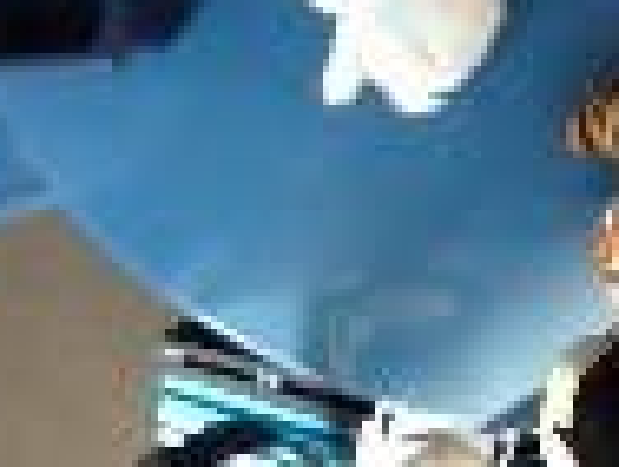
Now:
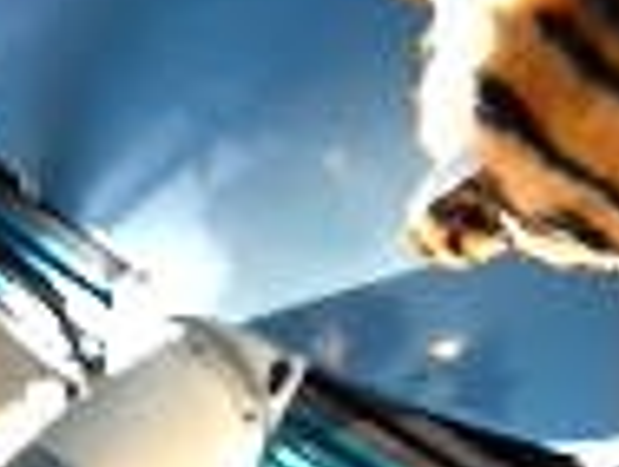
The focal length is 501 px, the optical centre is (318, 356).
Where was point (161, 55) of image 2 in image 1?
[426, 281]
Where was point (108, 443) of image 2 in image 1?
out of view
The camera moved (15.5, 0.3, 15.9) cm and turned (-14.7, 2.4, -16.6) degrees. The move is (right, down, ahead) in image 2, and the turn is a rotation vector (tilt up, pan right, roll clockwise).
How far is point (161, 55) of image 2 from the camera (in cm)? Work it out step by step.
Match in image 1: (426, 281)
Lens distortion: too large to triangulate
Estimated depth ≈ 18.3 cm
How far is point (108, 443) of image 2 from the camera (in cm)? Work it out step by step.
Match in image 1: out of view, so can't triangulate
Estimated depth ≈ 25.0 cm
